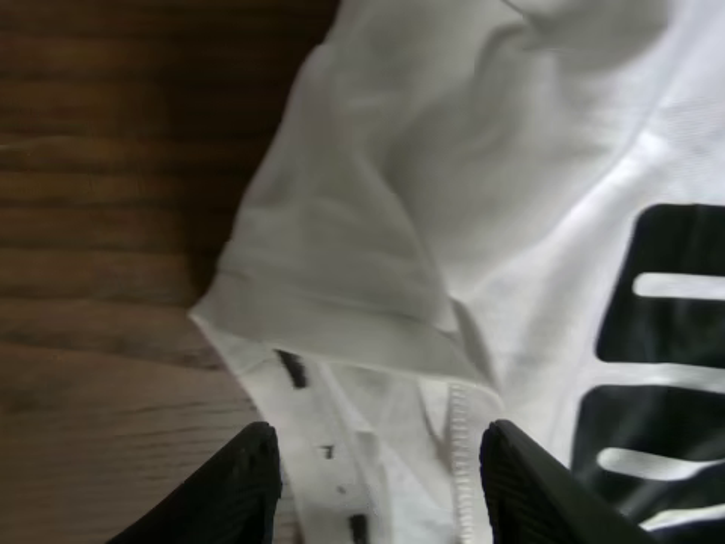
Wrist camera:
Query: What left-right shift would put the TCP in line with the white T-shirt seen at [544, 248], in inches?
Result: 1.8 in right
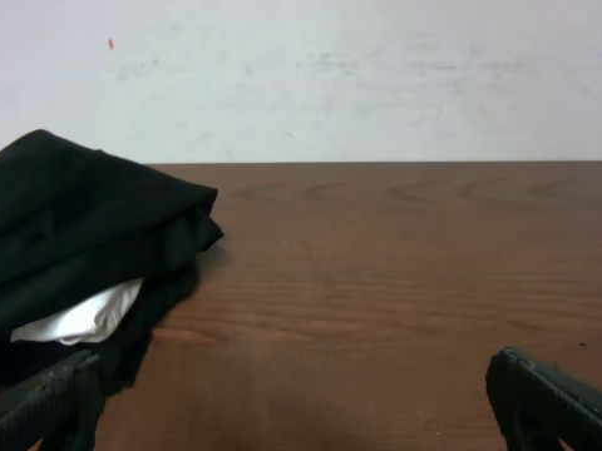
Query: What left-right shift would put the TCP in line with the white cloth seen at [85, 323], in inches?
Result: 5.0 in left
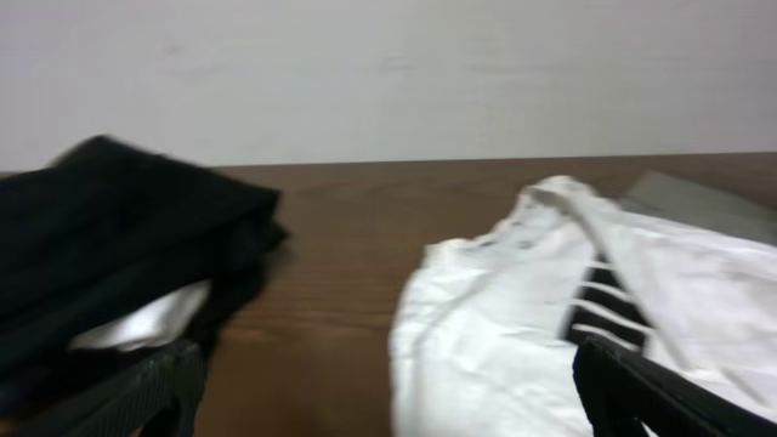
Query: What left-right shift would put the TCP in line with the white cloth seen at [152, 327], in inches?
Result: 5.7 in left
